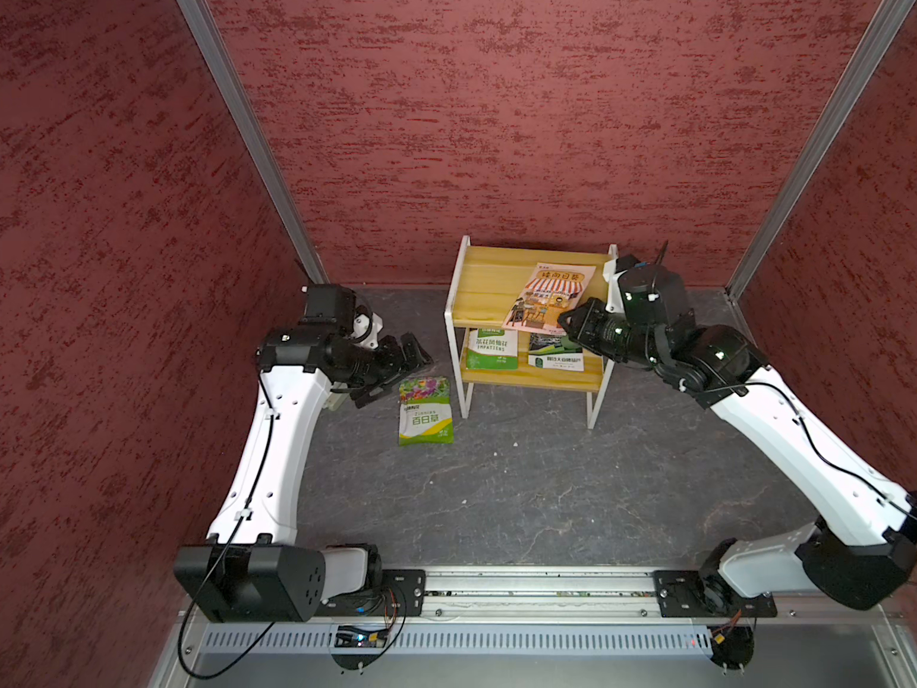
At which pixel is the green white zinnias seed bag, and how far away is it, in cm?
(427, 411), 97.3 cm
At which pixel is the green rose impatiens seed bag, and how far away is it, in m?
(488, 348), 0.892 m
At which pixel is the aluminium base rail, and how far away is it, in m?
(526, 626), 0.749 m
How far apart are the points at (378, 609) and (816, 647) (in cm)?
73.9
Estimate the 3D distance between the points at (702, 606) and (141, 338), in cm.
100.5
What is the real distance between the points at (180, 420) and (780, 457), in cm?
88.7
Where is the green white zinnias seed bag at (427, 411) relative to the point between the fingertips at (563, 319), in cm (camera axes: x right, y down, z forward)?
-27.4, 20.2, 28.7
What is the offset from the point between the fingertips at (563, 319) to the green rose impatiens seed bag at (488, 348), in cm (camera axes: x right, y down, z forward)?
-13.1, 5.7, 20.6
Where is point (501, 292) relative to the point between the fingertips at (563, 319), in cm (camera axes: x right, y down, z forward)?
-10.0, -4.8, 7.9
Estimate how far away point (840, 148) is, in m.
0.89
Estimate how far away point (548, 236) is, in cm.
112.8
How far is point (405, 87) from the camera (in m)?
0.84
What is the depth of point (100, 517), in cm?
59.0
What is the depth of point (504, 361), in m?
0.88
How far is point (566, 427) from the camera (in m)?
0.96
